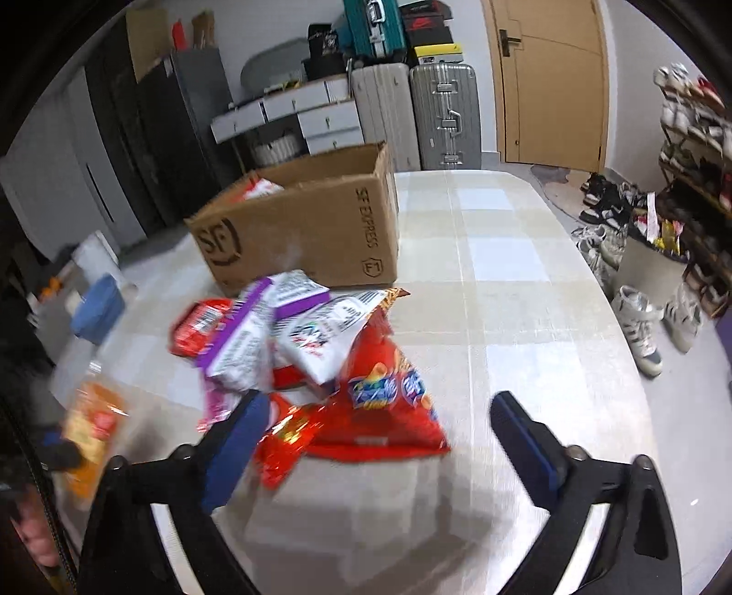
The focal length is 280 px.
Q1. Is the spot at (562, 110) more in the foreground than the spot at (267, 520)? Yes or no?
A1. No

Q2. In terms of distance from the camera, by what margin does the spot at (569, 135) exceed the spot at (283, 107)? (Unit: feet) Round it. Answer in a sentence.
A2. The depth of the spot at (569, 135) exceeds that of the spot at (283, 107) by 1 foot.

Q3. Tell me how far into the scene the spot at (316, 80) sits, measured from the camera. (Unit: feet) Round it. Answer in a sentence.
A3. The z-distance from the camera to the spot at (316, 80) is 4 feet.

Q4. In terms of distance to the camera, which is greater: the spot at (564, 215) or the spot at (462, 365)? Answer in a sentence.
A4. Comparing how far the spot at (564, 215) and the spot at (462, 365) are from the camera, the farther is the spot at (564, 215).

Q5. Compute the norm of the vector from the spot at (562, 110) to the spot at (283, 107). (Unit: feet) Round it. Answer in a sentence.
A5. The vector from the spot at (562, 110) to the spot at (283, 107) has a length of 7 feet.

Q6. How long would a straight line from the spot at (569, 135) to the spot at (316, 80) be? (Unit: feet) Round it. Answer in a sentence.
A6. The actual distance between the spot at (569, 135) and the spot at (316, 80) is close to 7 feet.

Q7. Measure how far the spot at (564, 215) and the spot at (267, 520) are from each other. (Unit: feet) Round it. Answer in a sentence.
A7. Between the spot at (564, 215) and the spot at (267, 520), the distance is 6 feet.

